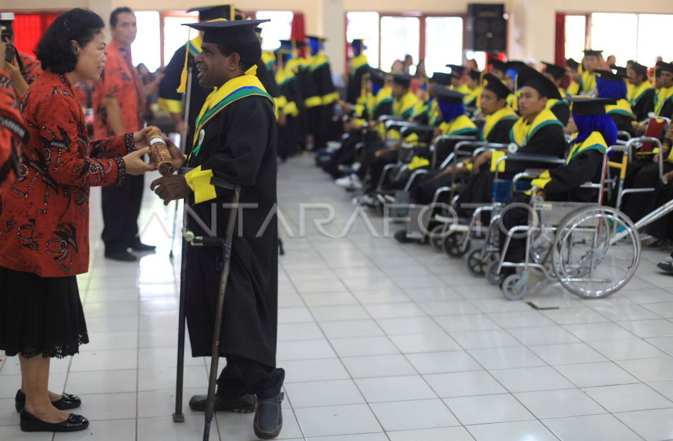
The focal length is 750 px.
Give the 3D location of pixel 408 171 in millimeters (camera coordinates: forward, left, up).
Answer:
(6289, -603, 413)

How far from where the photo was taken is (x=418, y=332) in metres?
3.76

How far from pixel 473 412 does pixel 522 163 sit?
2.17 metres

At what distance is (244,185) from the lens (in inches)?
96.6

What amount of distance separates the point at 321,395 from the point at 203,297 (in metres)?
0.69

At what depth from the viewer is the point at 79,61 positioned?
8.29 feet

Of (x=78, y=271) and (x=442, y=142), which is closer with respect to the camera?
(x=78, y=271)

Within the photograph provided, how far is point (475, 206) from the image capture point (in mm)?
4914

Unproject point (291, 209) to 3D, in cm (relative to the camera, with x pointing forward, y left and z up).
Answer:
(723, 43, 11)

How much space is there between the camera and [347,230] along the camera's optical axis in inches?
248

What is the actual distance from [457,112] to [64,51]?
3.94 metres

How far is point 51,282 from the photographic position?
2562mm

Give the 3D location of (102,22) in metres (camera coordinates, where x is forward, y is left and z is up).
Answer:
(2.54, 0.79, 0.67)

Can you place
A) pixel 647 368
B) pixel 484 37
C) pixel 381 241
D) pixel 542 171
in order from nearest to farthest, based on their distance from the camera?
1. pixel 647 368
2. pixel 542 171
3. pixel 381 241
4. pixel 484 37

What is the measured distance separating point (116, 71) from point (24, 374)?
2695mm

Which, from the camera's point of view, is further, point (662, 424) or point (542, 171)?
point (542, 171)

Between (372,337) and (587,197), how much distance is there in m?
1.59

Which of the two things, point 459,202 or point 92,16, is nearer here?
point 92,16

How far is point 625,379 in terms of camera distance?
3.15 meters

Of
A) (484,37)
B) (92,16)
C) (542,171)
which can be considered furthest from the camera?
(484,37)

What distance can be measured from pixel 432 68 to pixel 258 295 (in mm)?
14350

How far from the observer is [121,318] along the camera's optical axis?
396 centimetres

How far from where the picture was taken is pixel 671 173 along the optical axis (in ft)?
15.2
